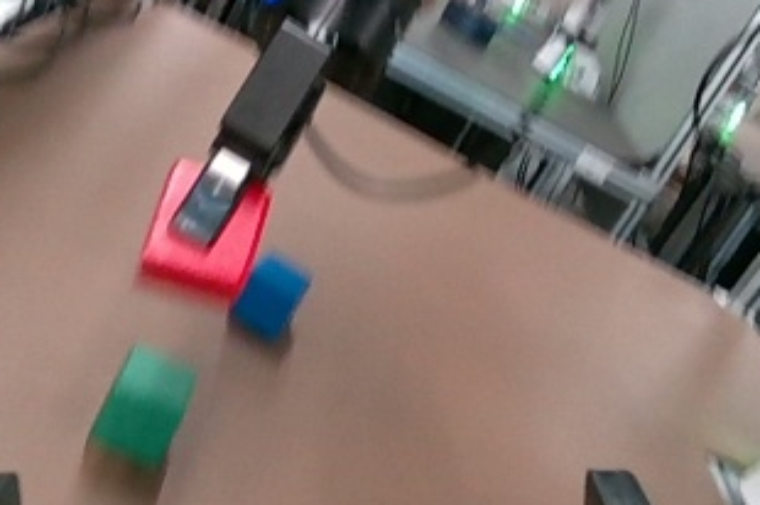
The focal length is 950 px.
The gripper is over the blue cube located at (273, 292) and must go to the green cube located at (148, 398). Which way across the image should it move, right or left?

Left

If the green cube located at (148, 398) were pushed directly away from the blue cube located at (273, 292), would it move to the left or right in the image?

Left

